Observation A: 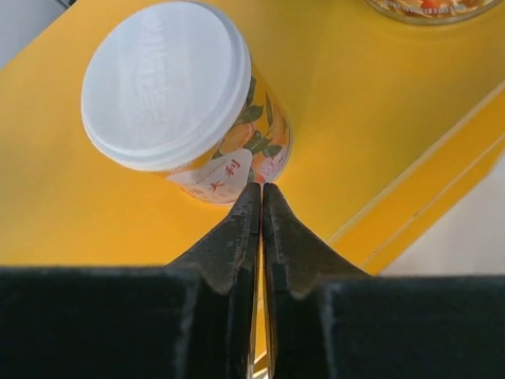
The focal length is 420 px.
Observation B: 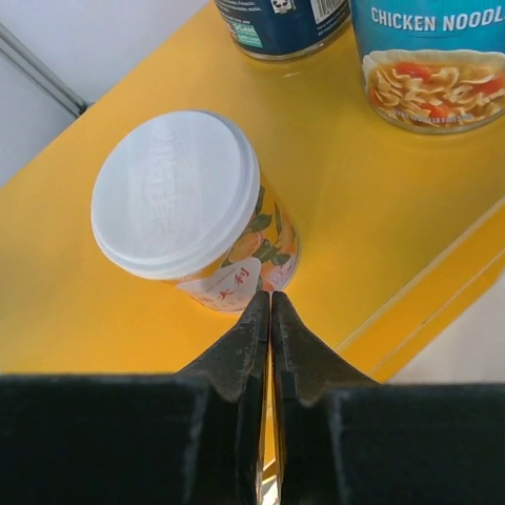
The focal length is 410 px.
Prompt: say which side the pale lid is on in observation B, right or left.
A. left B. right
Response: A. left

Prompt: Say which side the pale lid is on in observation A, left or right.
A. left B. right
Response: A. left

